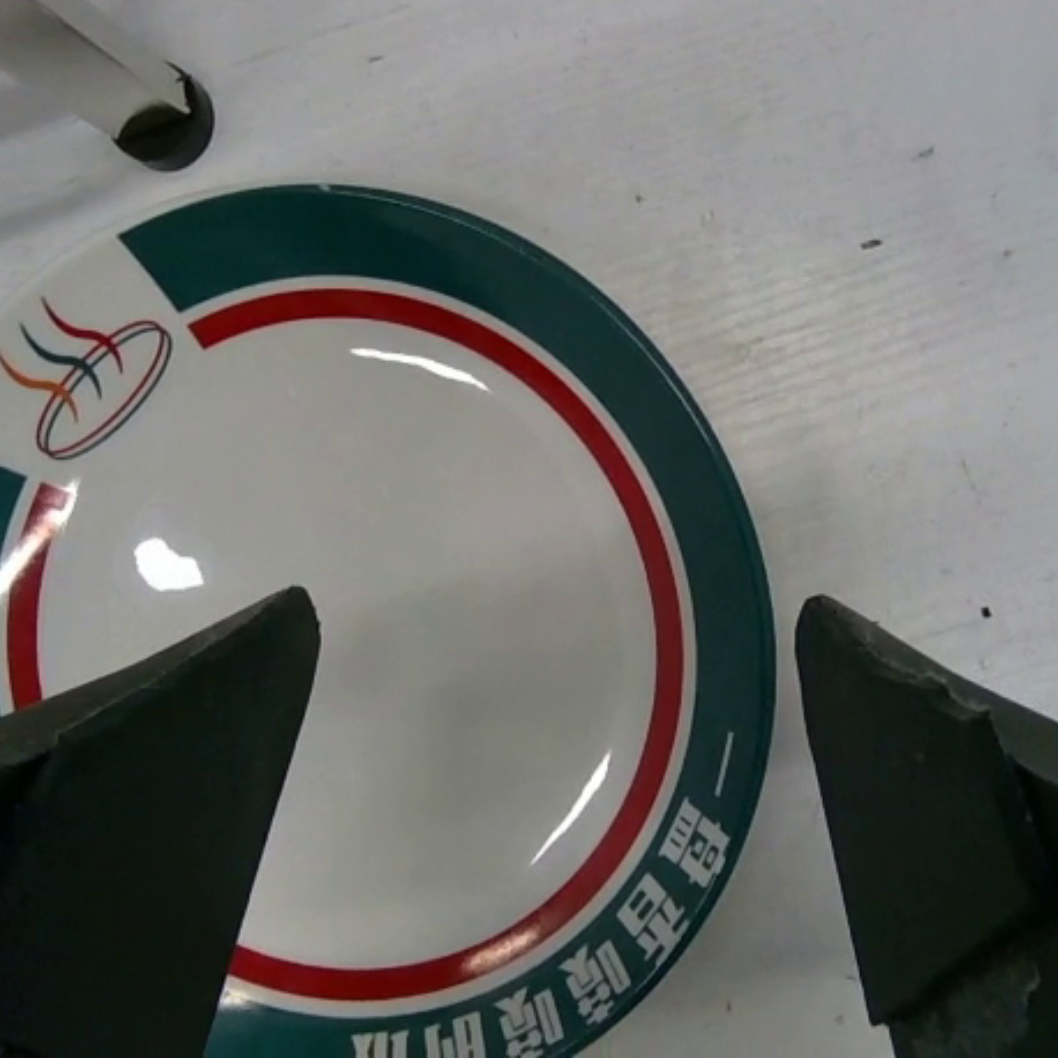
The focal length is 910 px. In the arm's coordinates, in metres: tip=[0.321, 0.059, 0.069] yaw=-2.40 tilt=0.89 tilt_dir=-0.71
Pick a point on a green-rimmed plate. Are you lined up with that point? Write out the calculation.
Green-rimmed plate: pixel (384, 643)
Going straight down, the gripper lands at: (596, 592)
Offset right in the image ≈ -0.050 m
Offset up in the image ≈ -0.013 m
Image right, in the arm's axes = (cos(yaw), sin(yaw)) = (cos(-2.40), sin(-2.40)) = (-0.737, -0.675)
Image up, in the arm's axes = (-sin(yaw), cos(yaw)) = (0.675, -0.737)
Move = offset right × image right + offset up × image up = -0.050 × (-0.737, -0.675) + (-0.013) × (0.675, -0.737) = (0.028, 0.043) m
New position = tip + move = (0.321, 0.059) + (0.028, 0.043) = (0.349, 0.102) m
Length of the move = √(0.028² + 0.043²) = 0.051 m
Lined up (within 0.02 m)? 0.051 ≥ 0.02, so no
